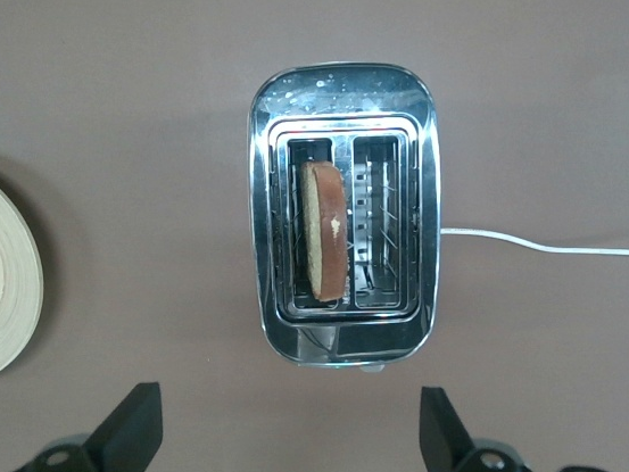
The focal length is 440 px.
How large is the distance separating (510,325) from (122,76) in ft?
1.849

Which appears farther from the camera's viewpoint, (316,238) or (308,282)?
(308,282)

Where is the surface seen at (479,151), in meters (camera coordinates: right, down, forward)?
(0.197, -0.101, 0.520)

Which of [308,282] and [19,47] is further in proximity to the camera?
[19,47]

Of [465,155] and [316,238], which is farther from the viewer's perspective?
[465,155]

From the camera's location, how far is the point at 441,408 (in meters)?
0.128

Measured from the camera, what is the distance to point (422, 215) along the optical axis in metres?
0.354

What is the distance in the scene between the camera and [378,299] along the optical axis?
0.376 meters

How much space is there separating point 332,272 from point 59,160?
0.408 metres

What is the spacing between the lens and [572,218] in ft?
1.739

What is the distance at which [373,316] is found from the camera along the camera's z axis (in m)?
0.370

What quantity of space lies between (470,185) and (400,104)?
22.8 centimetres

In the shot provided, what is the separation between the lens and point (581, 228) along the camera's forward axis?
532 millimetres

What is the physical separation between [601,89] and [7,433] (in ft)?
2.867

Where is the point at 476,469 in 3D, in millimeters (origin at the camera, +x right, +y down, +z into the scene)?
(38, 54, 101)

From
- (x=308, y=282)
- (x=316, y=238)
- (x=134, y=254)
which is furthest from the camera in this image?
(x=134, y=254)

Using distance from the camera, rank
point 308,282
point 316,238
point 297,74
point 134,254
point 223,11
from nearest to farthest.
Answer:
point 316,238 → point 297,74 → point 308,282 → point 223,11 → point 134,254

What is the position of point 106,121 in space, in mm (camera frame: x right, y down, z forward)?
(-247, -137, 526)

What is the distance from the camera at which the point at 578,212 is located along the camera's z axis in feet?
1.734

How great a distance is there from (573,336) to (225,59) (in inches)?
21.69

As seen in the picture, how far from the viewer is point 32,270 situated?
1.738ft

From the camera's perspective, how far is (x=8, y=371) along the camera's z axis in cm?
58.4

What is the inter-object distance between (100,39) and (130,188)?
0.569 feet
